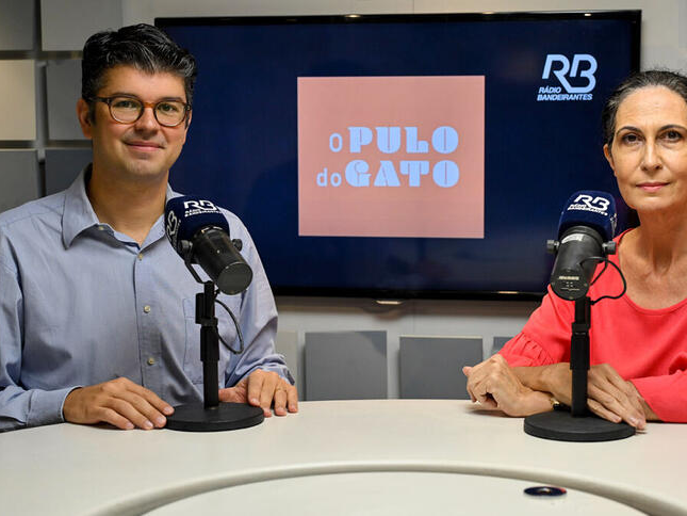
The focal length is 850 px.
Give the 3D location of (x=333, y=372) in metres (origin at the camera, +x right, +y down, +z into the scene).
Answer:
(-0.04, 0.48, 3.58)

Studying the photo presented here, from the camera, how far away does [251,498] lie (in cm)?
130

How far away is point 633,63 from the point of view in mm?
3239

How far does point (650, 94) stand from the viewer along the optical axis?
6.66ft

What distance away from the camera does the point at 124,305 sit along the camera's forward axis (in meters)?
2.06

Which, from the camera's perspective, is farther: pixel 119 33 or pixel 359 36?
pixel 359 36

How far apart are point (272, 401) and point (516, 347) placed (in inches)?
25.6

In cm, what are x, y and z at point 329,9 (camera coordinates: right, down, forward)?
(-6, -102, 347)

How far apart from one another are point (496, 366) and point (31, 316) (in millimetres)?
1055

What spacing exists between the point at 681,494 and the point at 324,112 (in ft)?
8.14

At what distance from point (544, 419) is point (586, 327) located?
19 cm

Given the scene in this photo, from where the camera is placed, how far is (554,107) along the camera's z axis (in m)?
3.33

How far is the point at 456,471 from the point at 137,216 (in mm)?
1080

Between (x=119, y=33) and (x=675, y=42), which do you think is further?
(x=675, y=42)

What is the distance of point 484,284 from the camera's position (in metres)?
3.42

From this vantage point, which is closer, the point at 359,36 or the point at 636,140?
the point at 636,140

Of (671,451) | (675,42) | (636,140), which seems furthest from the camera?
(675,42)

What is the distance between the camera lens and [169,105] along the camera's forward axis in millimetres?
2038

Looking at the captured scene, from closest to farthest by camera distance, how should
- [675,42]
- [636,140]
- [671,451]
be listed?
[671,451] < [636,140] < [675,42]

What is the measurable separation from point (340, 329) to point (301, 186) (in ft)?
2.04

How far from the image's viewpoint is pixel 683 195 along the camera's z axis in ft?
6.48

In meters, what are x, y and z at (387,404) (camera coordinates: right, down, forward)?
(0.09, 0.31, 1.82)

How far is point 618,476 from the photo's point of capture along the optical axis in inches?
52.2
